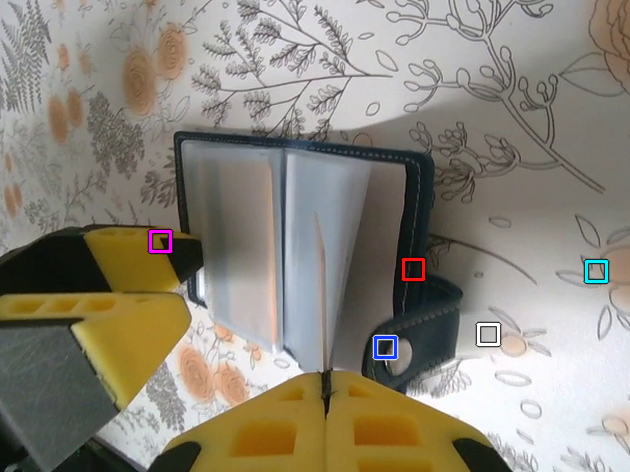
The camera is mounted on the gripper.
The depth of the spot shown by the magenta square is 0.222 meters.
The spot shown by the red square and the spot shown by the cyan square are 0.052 meters apart.
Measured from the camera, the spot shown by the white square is 0.139 meters away.
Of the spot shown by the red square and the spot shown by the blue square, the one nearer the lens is the spot shown by the blue square.
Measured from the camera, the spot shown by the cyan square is 0.115 meters away.
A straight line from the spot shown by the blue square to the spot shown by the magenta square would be 0.153 meters long.
